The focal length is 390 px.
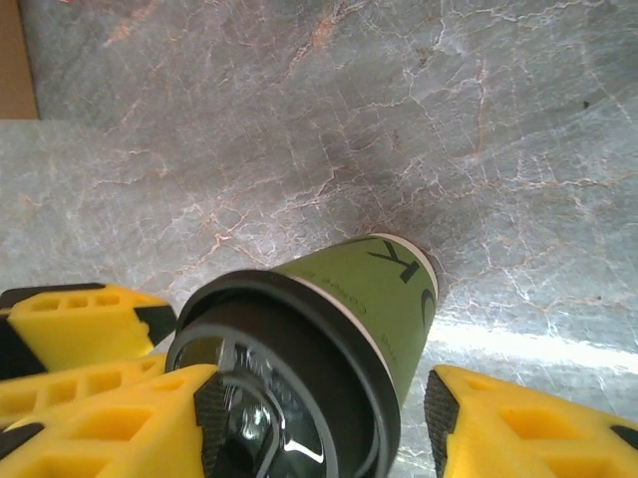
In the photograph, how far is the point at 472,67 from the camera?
0.173m

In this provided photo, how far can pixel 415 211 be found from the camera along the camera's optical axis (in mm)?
203

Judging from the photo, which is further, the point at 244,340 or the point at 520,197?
the point at 520,197

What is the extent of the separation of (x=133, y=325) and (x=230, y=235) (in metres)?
0.110

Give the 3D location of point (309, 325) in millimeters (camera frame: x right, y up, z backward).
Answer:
(-4, -27, -117)

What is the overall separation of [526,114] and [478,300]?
0.302ft

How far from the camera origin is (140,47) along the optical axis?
0.269 metres

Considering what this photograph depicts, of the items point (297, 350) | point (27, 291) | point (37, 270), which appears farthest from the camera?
point (37, 270)

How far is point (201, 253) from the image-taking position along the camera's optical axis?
0.292m

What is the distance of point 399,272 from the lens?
168 millimetres

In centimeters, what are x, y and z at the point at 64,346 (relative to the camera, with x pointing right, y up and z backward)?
(-10.9, -4.7, -16.3)

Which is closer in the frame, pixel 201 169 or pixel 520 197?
pixel 520 197

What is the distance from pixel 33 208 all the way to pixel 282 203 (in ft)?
1.044

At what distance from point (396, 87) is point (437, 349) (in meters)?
0.142

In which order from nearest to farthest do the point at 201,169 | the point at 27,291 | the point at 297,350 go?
the point at 297,350 → the point at 27,291 → the point at 201,169

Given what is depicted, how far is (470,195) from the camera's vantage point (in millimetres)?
188

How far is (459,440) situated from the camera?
0.239 ft

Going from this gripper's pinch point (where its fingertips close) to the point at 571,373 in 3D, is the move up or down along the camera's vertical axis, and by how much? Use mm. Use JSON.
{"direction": "down", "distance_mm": 31}

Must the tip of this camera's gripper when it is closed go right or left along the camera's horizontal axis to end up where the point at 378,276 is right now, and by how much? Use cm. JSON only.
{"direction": "right", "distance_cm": 2.1}

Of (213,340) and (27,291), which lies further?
(27,291)

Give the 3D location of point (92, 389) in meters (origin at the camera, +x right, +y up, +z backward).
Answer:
(-0.076, -0.051, -0.127)

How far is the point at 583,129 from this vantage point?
159mm

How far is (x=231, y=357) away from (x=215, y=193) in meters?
0.170

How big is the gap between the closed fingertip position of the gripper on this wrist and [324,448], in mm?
25

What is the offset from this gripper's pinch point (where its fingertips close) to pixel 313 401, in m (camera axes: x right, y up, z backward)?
(-0.003, -0.009, -0.009)

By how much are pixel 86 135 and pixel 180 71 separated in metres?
0.129

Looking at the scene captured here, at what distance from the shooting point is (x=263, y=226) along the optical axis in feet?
0.839
